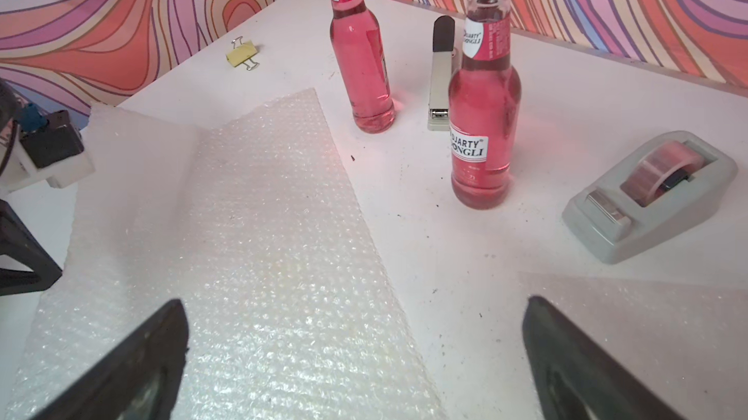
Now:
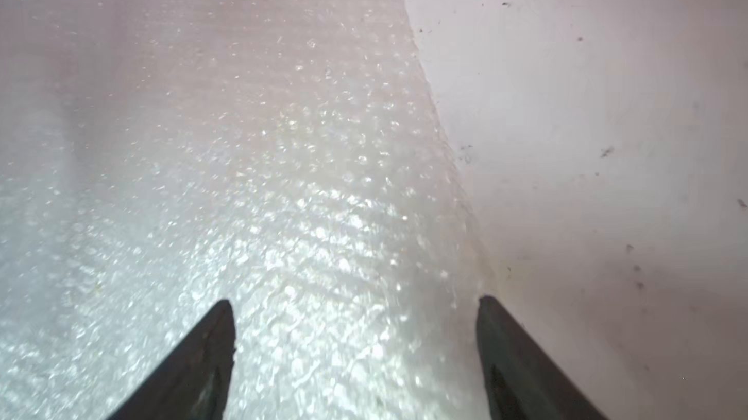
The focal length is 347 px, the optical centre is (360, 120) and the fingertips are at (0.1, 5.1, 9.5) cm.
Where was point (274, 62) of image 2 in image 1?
[283, 222]
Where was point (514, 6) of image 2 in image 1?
[402, 217]
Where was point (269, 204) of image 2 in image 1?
[283, 308]
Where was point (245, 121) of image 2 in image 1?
[266, 256]
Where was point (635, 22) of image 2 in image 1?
[449, 232]
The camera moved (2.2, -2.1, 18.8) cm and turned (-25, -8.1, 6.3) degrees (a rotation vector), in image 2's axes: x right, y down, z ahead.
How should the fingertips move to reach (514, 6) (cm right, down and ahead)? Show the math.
Same point in image 1: (402, 217)
Lens distortion: small
Without the rotation = (402, 217) rotated by (25, 8.1, -6.3) degrees = (454, 55)
Shift in x = 454 - 514 = -60 px
Pixels from centre = 454 - 360 = 94 px
Depth = (focal length * move right - pixels from centre * move ahead) / shift = (347 * 2.2 - 94 * 18.8) / (-60) = (763.4 - 1767.2) / (-60) = -1003.8 / (-60) = 16.7 cm
Right of the camera ~ 7.5 cm
Down from the camera ~ -5.1 cm
Offset = (right, down, depth) - fingertips = (7.5, -5.1, 16.7) - (0.1, 5.1, 9.5) = (7.4, -10.2, 7.2) cm
Between the fingers? no
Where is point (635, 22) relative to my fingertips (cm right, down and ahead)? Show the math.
Same point in image 1: (449, 232)
Lens distortion: small
Without the rotation = (449, 232) rotated by (25, 8.1, -6.3) degrees = (504, 65)
Shift in x = 504 - 635 = -131 px
Pixels from centre = 504 - 360 = 144 px
Depth = (focal length * move right - pixels from centre * move ahead) / shift = (347 * 2.2 - 144 * 18.8) / (-131) = (763.4 - 2707.2) / (-131) = -1943.8 / (-131) = 14.8 cm
Right of the camera ~ 11.8 cm
Down from the camera ~ -3.9 cm
Offset = (right, down, depth) - fingertips = (11.8, -3.9, 14.8) - (0.1, 5.1, 9.5) = (11.7, -9.0, 5.3) cm
Between the fingers? no
